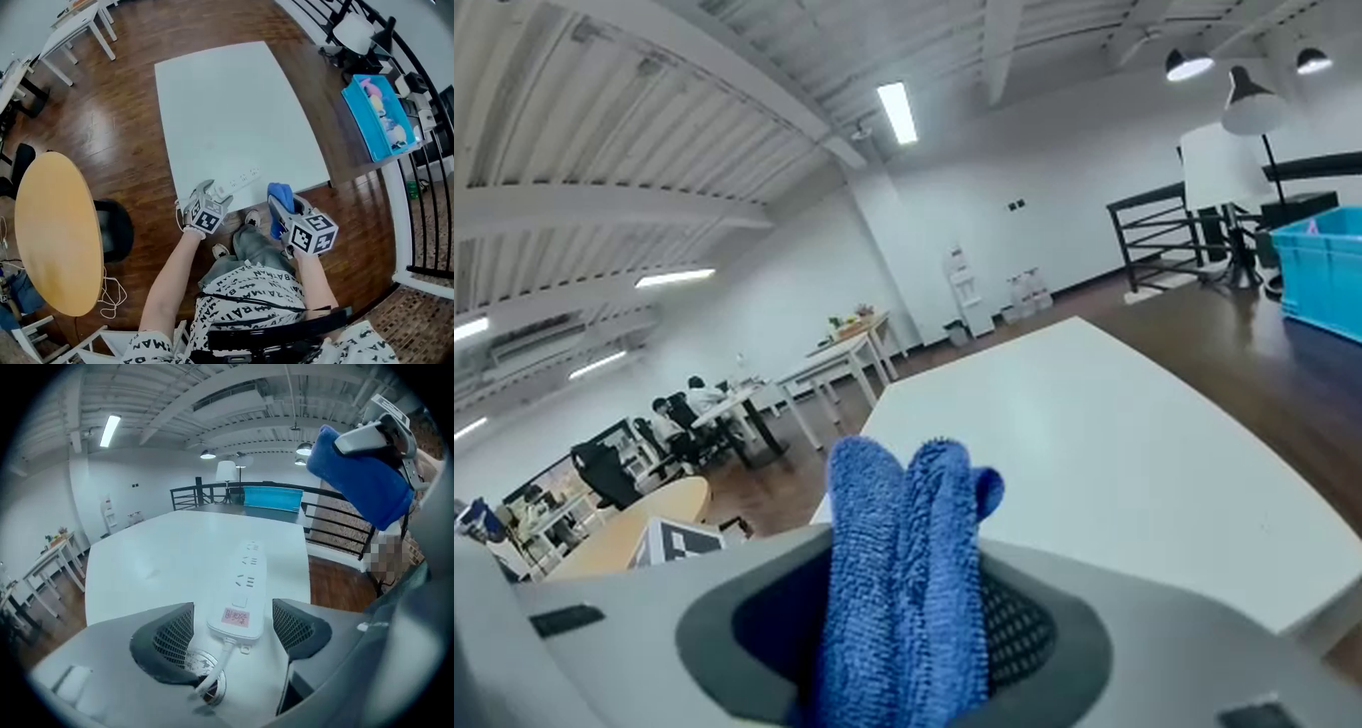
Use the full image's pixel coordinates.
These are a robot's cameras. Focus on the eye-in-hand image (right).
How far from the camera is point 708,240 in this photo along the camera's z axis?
3671 mm

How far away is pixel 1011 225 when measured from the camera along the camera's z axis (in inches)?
137.25

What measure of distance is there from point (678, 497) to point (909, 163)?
4.022 metres

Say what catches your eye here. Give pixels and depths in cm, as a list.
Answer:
- folded blue cloth (886,527): 7.6 cm

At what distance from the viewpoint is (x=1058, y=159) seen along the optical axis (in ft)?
10.166

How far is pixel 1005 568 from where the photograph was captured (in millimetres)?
67

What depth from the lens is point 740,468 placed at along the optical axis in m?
3.049

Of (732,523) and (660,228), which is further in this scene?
(660,228)

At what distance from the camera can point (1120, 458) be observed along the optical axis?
0.306 meters

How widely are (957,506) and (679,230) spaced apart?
4.397 m

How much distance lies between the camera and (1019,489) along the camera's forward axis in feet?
1.113

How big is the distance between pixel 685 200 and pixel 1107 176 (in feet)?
15.798

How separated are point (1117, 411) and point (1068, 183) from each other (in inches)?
156.28

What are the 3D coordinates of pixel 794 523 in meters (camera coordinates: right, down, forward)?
(-0.730, 1.035, 1.733)

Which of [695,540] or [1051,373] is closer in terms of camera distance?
[695,540]

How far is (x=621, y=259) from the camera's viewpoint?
2692 millimetres

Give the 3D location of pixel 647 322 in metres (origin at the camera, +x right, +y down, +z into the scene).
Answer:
(-4.548, -0.762, 4.260)
